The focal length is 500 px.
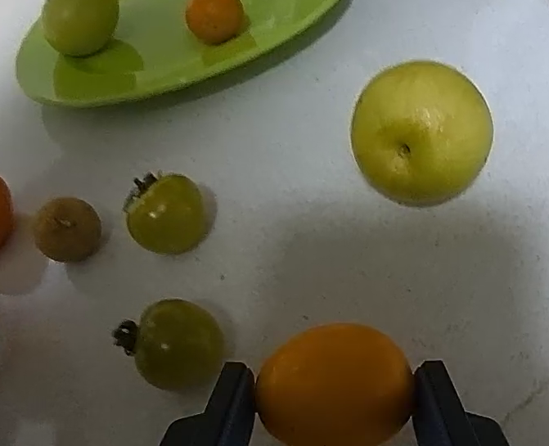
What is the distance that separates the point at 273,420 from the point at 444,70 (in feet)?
0.393

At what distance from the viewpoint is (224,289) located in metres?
0.175

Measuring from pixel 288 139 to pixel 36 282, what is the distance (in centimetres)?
12.4

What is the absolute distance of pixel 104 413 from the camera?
155 mm

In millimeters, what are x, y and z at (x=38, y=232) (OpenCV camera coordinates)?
(-93, 3, 183)

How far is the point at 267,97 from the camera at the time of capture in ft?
0.769

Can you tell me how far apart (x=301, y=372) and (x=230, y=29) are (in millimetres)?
199

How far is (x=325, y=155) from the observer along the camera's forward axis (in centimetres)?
20.5

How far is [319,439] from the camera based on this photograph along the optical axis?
0.105m

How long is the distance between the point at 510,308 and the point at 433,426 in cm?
7.3

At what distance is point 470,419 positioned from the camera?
0.284 ft

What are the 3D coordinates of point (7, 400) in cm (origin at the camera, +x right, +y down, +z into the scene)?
(-10.4, 6.6, 16.5)

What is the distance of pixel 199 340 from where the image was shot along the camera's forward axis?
0.142 metres

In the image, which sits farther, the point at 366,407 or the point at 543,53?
the point at 543,53

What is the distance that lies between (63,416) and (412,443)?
11.7cm

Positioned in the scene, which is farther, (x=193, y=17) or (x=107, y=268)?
(x=193, y=17)

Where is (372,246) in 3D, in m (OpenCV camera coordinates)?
(0.034, 0.008, 0.174)

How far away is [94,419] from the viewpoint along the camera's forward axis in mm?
155

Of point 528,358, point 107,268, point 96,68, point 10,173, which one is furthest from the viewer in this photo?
point 96,68

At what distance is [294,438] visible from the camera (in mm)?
108

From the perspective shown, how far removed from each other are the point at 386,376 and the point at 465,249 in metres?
0.076

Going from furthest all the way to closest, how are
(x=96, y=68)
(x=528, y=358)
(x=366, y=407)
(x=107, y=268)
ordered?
(x=96, y=68)
(x=107, y=268)
(x=528, y=358)
(x=366, y=407)

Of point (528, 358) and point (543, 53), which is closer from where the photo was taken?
point (528, 358)
